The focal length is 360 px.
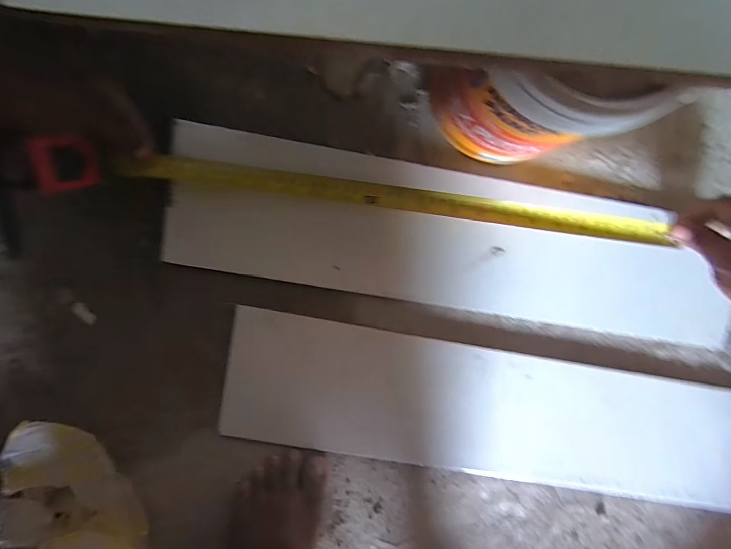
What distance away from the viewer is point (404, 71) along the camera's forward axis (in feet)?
1.150

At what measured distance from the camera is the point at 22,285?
14.56 inches

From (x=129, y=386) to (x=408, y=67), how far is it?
0.440m

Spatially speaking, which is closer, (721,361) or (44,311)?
(44,311)

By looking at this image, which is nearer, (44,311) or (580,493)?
(44,311)

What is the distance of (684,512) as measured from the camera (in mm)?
435

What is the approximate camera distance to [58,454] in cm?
37.5

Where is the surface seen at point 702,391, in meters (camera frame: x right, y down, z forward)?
(0.389, 0.135, 0.415)

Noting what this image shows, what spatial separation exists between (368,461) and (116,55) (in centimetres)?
44.4

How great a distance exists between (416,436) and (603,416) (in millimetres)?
214

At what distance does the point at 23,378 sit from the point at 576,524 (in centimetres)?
63.9

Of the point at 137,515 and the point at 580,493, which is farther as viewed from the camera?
the point at 580,493

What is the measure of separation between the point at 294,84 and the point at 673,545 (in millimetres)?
691

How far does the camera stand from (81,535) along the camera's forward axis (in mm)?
361

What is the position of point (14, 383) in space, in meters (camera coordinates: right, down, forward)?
(-0.364, 0.113, 0.373)

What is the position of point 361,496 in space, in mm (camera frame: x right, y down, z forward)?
(-4, 253, 410)

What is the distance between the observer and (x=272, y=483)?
1.258 feet

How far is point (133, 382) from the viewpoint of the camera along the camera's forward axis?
0.389 metres

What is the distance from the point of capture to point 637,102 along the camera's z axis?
0.209 meters

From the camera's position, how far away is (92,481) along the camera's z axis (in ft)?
1.249

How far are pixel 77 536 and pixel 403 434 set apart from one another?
0.343 meters
